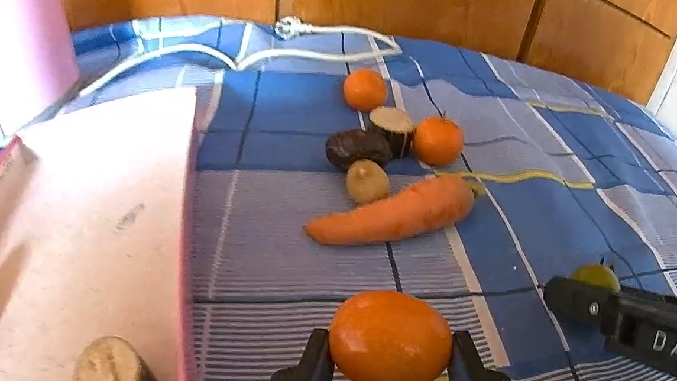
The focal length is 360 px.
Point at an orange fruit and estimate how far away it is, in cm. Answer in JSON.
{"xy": [391, 342], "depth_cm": 10.1}
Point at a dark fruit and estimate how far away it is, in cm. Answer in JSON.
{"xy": [358, 148], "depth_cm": 22.0}
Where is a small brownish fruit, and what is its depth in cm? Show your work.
Pixel: (367, 181)
Opposite edges: (346, 188), (386, 174)
Size in pixels = sqrt((386 - 346)^2 + (188 - 174)^2) = 42 px
Actual size: about 2.5 cm
Depth = focal length * actual size / size in pixels = 360 * 2.5 / 42 = 21.4 cm
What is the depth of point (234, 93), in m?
0.280
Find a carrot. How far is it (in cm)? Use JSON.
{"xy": [392, 213], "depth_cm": 19.2}
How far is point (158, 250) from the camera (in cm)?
16.2
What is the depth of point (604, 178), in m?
0.303
